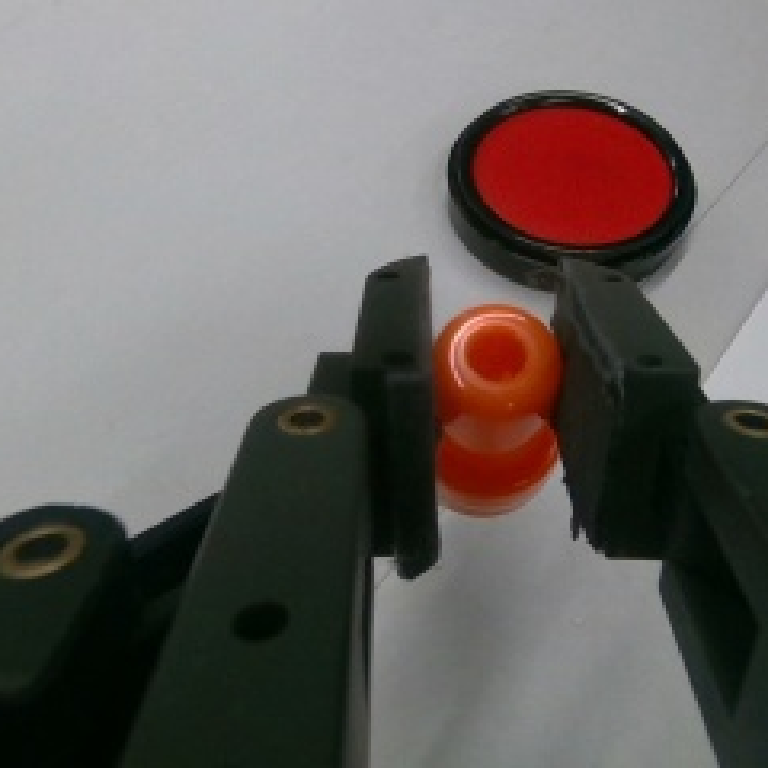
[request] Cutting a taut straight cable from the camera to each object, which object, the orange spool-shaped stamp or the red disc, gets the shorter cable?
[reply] the orange spool-shaped stamp
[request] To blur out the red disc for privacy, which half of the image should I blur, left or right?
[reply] right
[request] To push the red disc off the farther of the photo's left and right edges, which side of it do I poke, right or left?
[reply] right
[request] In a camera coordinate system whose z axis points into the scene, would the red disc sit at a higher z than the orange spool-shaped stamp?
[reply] yes
